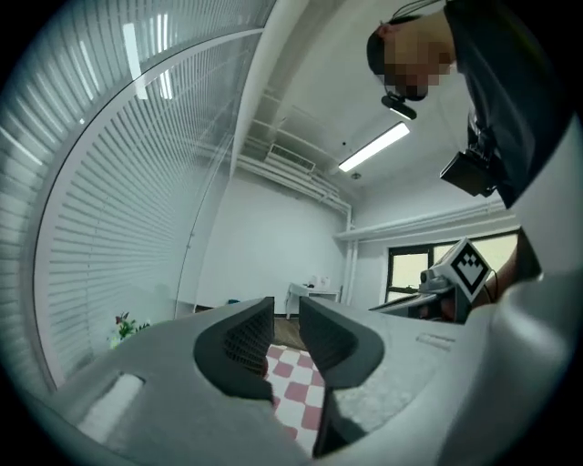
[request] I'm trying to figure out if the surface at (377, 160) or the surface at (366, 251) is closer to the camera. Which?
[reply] surface at (377, 160)
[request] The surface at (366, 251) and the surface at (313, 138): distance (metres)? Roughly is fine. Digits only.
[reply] 2.8
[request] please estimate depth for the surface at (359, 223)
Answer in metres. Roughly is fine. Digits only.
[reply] 3.3
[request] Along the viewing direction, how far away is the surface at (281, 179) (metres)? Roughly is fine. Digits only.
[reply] 2.7
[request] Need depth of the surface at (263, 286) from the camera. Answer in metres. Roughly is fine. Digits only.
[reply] 2.6
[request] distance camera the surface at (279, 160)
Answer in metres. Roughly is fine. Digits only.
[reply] 2.4
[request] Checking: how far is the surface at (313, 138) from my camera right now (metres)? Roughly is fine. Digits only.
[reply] 2.3
